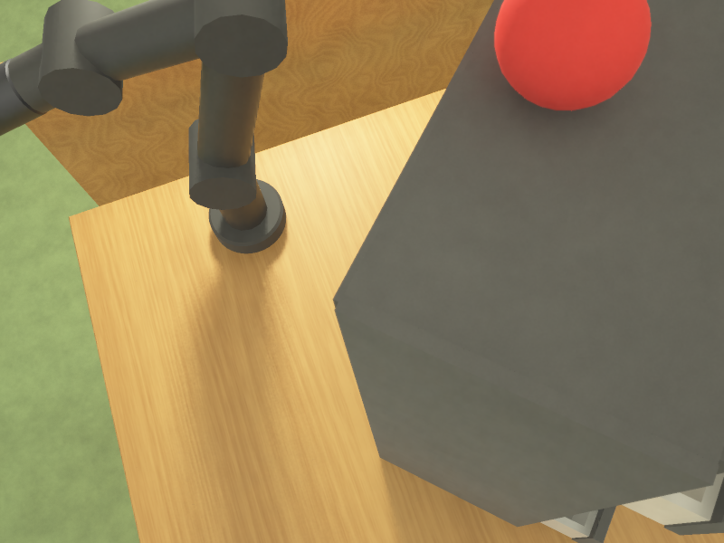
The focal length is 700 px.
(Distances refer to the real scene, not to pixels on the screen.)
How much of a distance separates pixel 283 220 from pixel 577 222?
70.1cm

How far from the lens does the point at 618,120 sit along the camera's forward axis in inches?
15.06

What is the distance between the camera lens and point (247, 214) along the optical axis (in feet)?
3.168

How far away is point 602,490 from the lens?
0.432m

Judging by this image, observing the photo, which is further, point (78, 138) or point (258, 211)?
point (78, 138)

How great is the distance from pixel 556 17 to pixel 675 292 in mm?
145

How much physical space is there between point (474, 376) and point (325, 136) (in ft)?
2.654

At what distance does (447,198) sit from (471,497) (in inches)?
21.29

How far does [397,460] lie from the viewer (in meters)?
0.837

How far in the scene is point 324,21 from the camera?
3.555 feet

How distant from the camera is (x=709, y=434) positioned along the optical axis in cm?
31.9

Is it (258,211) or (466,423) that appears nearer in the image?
(466,423)

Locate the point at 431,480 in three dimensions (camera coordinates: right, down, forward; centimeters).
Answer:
(8.5, 25.5, 85.8)

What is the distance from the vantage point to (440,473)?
75.6 centimetres

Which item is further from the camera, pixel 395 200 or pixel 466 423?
pixel 466 423

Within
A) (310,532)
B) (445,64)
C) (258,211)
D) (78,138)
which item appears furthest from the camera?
(445,64)

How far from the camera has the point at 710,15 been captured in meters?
0.404

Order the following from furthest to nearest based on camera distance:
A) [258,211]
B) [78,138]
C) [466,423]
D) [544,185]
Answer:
1. [78,138]
2. [258,211]
3. [466,423]
4. [544,185]

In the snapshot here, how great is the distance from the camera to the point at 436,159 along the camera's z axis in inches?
14.98

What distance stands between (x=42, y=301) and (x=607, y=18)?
1.972 meters

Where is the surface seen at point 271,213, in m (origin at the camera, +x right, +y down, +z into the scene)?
(-0.131, -0.084, 1.012)

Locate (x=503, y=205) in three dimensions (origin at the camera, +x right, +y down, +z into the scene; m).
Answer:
(0.074, -0.034, 0.368)

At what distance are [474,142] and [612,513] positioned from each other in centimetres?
54.4
